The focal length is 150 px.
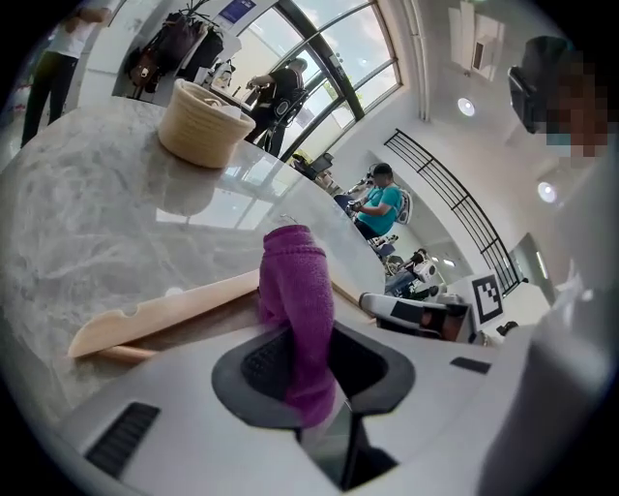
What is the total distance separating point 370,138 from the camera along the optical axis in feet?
12.373

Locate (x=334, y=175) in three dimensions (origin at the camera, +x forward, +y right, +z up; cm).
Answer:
(451.0, 85.9, 240.6)

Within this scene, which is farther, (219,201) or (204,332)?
(219,201)

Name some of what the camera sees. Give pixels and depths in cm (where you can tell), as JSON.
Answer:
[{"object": "cloth", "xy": [296, 290], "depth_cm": 7.4}, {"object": "woven basket", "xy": [200, 120]}]

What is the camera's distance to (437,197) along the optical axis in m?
3.309

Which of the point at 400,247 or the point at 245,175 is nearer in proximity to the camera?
the point at 245,175

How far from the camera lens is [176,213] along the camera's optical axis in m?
0.113

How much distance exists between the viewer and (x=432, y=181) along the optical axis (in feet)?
11.122

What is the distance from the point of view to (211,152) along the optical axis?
162 mm

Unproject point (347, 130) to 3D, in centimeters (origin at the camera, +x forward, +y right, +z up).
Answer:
(351.0, 115.4, 345.7)

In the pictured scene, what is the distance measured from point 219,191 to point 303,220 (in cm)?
19.9

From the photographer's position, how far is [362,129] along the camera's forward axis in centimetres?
339.6

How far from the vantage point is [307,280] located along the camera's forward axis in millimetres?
75

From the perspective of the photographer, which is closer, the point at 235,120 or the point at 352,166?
the point at 235,120

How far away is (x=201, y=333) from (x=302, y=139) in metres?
4.230

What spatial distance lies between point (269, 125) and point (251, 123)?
1.515 metres

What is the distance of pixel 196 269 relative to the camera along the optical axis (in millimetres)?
102

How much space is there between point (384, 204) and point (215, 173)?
1748 mm
